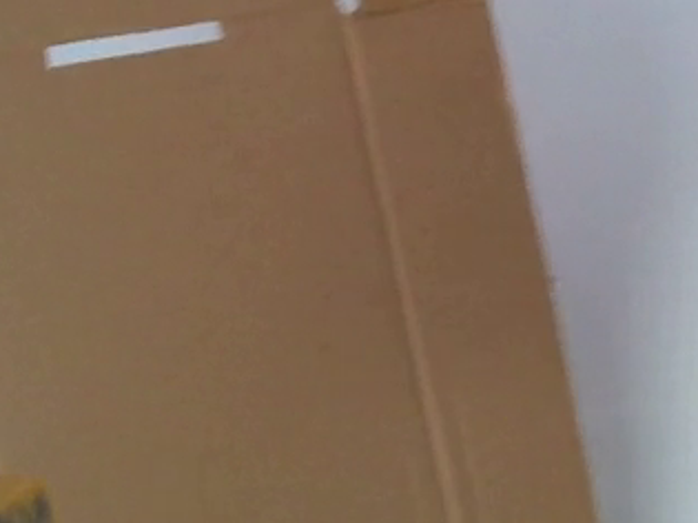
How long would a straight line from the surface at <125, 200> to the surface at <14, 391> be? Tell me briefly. 5 centimetres
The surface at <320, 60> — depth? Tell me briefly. It's 21 centimetres away.
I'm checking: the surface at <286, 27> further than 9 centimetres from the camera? yes
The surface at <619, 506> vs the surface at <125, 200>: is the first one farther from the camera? yes
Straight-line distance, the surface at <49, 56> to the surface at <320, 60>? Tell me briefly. About 6 centimetres.
